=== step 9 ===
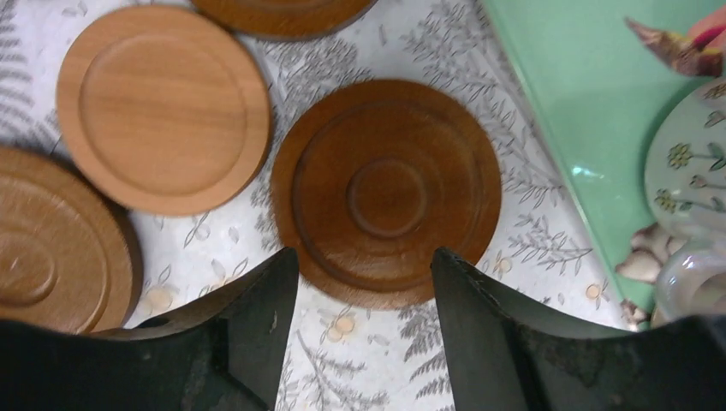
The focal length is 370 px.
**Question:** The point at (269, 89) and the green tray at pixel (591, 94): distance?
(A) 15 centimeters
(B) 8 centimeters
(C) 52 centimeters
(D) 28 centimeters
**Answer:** A

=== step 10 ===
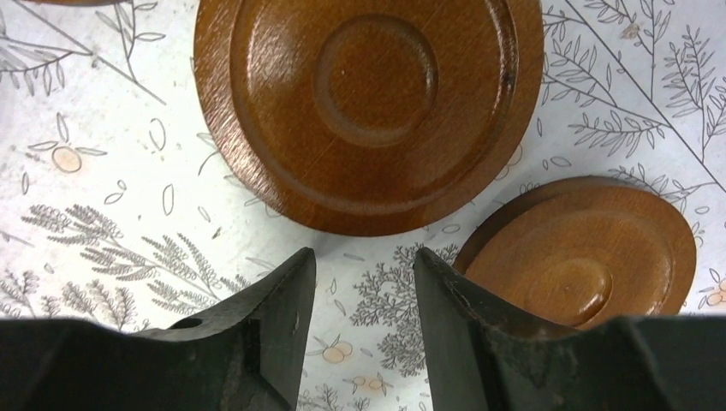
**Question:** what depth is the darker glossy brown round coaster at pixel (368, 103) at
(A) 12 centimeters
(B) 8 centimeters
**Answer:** A

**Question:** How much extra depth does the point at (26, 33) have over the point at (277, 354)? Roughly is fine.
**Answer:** 2 centimeters

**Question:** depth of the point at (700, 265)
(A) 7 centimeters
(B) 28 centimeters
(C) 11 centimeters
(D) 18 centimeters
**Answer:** D

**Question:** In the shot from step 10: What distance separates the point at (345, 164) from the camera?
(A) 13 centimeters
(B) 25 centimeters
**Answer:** A

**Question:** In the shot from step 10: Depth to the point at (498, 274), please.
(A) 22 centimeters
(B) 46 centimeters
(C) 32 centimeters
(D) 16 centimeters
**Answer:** D

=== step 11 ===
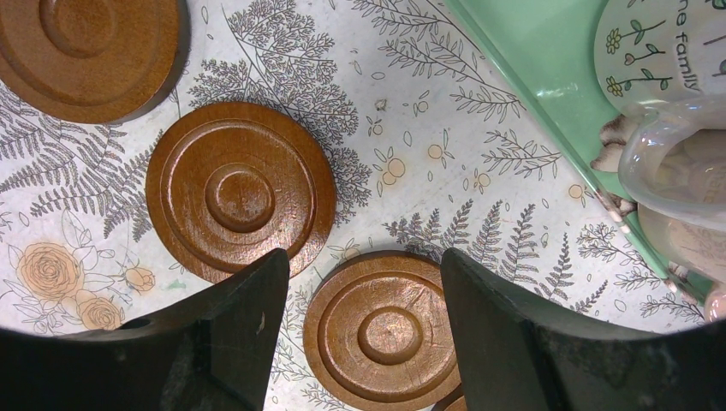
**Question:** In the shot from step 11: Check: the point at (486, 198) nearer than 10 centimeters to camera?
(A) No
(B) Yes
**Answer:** A

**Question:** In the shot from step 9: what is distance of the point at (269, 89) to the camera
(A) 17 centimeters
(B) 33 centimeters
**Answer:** A

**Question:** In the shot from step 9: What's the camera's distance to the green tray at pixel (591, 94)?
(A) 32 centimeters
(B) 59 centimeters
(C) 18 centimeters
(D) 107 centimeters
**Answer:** C

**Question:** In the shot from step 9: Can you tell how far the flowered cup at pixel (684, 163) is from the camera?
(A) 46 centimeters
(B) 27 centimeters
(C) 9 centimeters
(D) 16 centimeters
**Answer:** D

